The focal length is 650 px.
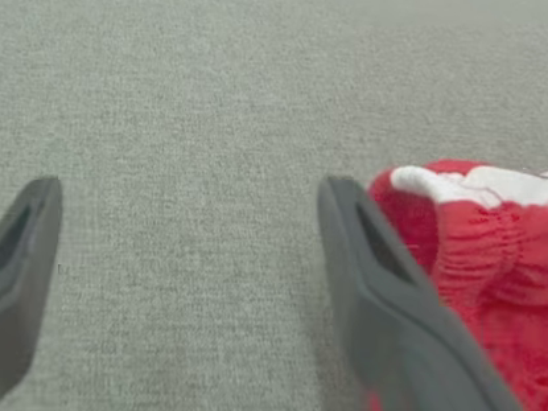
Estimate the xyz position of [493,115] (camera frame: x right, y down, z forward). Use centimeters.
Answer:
(9.5, -4.0, 29.9)

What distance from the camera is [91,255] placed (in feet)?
0.642

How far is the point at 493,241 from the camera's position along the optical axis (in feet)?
0.497

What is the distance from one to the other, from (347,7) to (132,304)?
23.4 centimetres

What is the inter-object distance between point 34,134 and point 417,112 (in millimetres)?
160

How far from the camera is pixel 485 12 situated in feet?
1.309

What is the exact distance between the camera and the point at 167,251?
0.203m

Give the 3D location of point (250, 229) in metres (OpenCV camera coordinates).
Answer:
(-0.009, 0.008, 0.217)

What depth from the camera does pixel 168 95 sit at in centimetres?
25.5

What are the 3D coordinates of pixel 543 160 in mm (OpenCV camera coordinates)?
(109, -19, 283)

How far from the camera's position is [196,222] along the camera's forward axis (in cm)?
21.4

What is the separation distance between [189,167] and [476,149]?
0.121 m

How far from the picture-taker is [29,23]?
0.899 ft

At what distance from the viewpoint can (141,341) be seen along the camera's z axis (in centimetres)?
18.3

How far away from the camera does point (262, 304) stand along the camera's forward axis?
0.658 ft
